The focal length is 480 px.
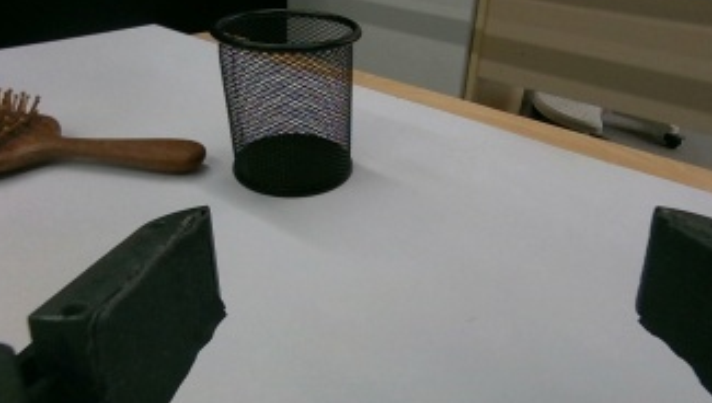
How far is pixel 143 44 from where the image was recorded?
58.7 cm

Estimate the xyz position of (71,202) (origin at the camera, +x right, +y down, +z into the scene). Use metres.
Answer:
(-0.172, 0.001, 0.298)

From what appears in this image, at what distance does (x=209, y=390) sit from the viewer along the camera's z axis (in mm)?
190

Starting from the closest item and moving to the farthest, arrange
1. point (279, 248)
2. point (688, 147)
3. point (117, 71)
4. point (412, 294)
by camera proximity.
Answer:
point (412, 294)
point (279, 248)
point (117, 71)
point (688, 147)

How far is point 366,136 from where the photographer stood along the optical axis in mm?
393

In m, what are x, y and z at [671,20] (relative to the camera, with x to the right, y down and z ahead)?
(0.779, -0.446, 1.118)

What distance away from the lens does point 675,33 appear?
3.688 ft

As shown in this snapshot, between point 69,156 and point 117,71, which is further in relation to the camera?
point 117,71

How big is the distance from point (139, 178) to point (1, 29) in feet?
3.969

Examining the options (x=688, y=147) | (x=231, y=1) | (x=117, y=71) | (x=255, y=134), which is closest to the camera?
(x=255, y=134)

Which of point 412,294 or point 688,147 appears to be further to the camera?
point 688,147

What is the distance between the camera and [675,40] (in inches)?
44.49

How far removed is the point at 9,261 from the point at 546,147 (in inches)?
14.61

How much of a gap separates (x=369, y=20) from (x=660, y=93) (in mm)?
906

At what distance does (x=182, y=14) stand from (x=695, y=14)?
144.2 cm

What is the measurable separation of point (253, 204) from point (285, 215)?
0.025m

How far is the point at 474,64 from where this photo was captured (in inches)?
57.37

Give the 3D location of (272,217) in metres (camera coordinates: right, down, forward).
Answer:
(-0.050, 0.010, 0.292)

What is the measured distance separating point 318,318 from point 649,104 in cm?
133.1

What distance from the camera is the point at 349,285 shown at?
243 mm

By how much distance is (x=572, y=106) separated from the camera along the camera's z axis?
181.4 centimetres

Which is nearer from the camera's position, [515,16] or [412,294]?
[412,294]

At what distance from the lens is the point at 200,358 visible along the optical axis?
0.665ft
